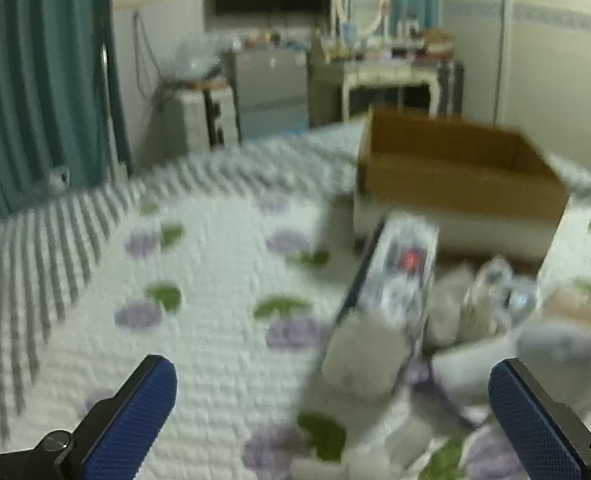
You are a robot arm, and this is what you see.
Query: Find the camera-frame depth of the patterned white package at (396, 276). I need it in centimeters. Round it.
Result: 23 cm from the camera.
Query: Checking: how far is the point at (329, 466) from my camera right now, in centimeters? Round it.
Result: Roughly 20 cm from the viewpoint.
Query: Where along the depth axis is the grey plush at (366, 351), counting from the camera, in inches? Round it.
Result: The grey plush at (366, 351) sits about 8 in away.
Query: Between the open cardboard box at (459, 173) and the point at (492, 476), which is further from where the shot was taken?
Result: the open cardboard box at (459, 173)
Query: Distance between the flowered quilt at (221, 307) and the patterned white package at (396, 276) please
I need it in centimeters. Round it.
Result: Looks like 16 cm.
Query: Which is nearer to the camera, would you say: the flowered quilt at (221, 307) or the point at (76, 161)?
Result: The flowered quilt at (221, 307) is in front.
